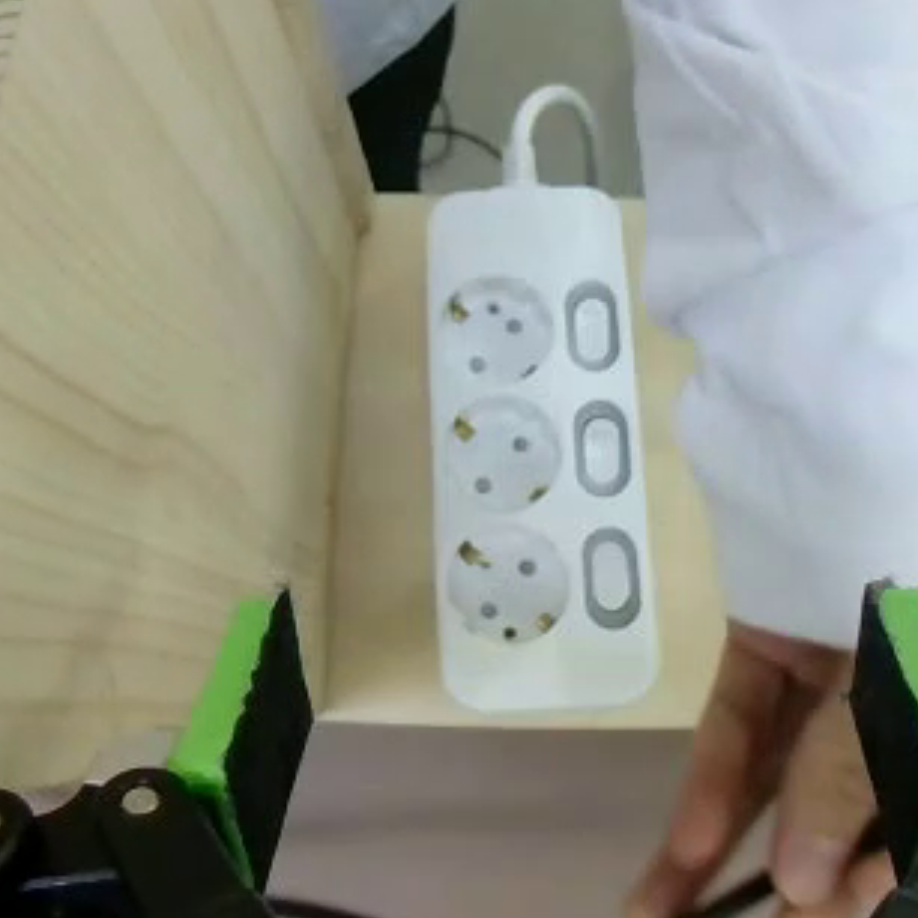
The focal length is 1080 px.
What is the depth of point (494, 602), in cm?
33.3
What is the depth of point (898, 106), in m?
0.246
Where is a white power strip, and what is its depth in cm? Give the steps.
Pixel: (545, 453)
Edge pixels: (429, 406), (638, 394)
Size in the image = √((638 − 429)² + (406 − 394)²) = 209 px
Physical size ≈ 6.9 cm
Depth = focal length × physical size ÷ size in the image = 1080 × 6.9 ÷ 209 = 35.7 cm
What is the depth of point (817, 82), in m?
0.250
